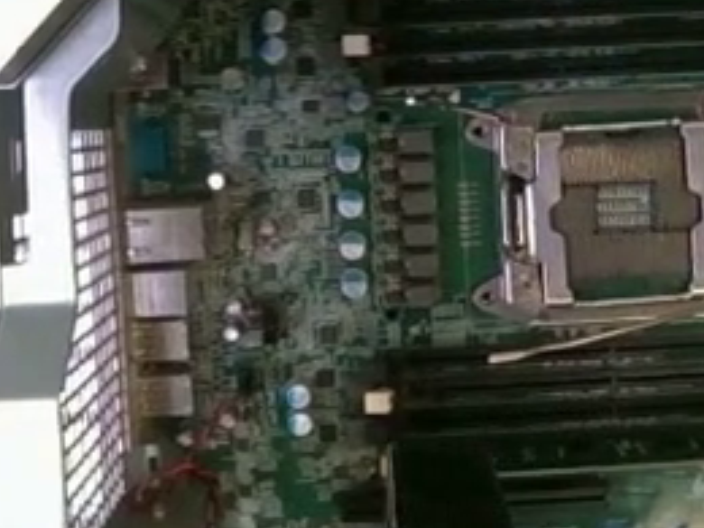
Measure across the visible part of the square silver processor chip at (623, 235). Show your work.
Real span: about 7.4 cm
Edge pixels: (617, 98), (627, 320)
Span in pixels = sqrt((627 - 617)^2 + (320 - 98)^2) = 222 px
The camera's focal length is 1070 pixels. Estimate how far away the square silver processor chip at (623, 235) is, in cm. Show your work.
Depth = focal length * real span / span in pixels = 1070 * 7.4 / 222 = 35.7 cm
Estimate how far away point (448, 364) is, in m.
0.353
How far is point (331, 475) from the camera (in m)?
0.359
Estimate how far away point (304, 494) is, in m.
0.360
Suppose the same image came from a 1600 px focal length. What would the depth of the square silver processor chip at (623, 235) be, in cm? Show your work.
Depth = focal length * real span / span in pixels = 1600 * 7.4 / 222 = 53.3 cm
